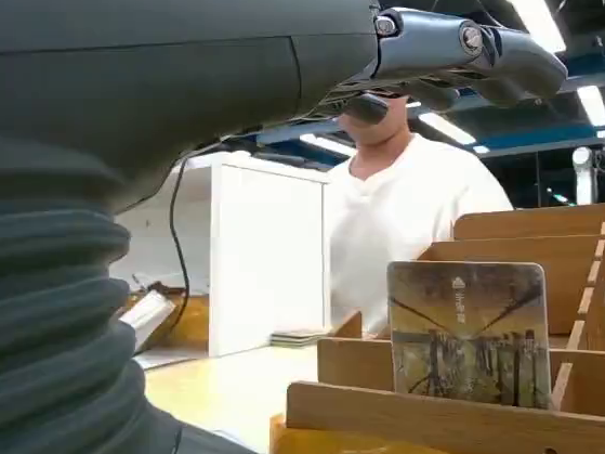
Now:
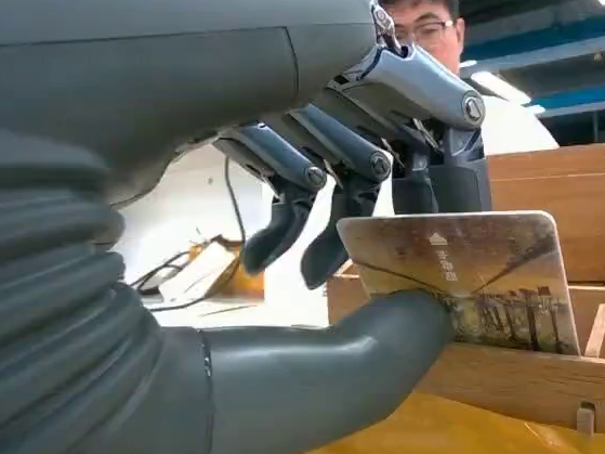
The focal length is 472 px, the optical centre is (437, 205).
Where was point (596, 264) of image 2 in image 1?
[568, 319]
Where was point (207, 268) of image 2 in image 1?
[145, 317]
